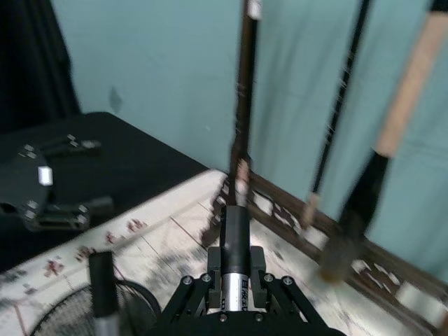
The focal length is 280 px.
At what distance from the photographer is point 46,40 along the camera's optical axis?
2.885 feet

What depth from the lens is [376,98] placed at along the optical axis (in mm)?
395

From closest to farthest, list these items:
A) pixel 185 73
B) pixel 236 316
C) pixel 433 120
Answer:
pixel 236 316 < pixel 433 120 < pixel 185 73

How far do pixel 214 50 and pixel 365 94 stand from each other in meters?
0.31

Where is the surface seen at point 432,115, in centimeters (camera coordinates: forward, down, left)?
(33.8, -6.5, -26.0)

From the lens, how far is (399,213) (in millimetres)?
417

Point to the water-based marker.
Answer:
(236,241)

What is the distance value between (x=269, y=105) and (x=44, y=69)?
807 millimetres

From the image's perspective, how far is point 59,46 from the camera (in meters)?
0.91

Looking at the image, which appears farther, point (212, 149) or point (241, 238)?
point (212, 149)

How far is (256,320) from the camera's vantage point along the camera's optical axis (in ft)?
0.36

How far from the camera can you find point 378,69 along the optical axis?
1.237 feet

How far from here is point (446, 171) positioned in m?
0.36

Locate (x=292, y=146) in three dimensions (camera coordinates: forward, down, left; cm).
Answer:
(52.2, -4.2, -13.3)

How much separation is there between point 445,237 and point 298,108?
0.948 feet

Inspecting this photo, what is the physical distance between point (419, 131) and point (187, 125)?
0.51 m

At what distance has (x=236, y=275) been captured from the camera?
0.15 meters

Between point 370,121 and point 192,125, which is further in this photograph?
point 192,125
